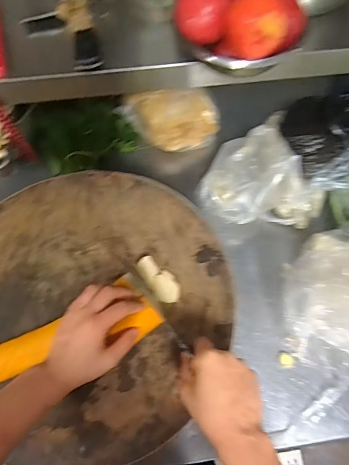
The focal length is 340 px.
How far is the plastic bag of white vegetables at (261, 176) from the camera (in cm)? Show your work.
Edge pixels: (252, 128), (303, 228)
Physical span ≈ 21.5 cm
Apparent span = √((303 − 252)² + (228 − 128)²) = 112 px
Depth = focal length × physical span / apparent span = 340 × 21.5 / 112 = 65.3 cm
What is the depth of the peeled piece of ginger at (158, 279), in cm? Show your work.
Edge pixels: (143, 256), (176, 302)
Physical span ≈ 9.1 cm
Apparent span = √((176 − 143)² + (302 − 256)²) = 57 px
Depth = focal length × physical span / apparent span = 340 × 9.1 / 57 = 54.3 cm
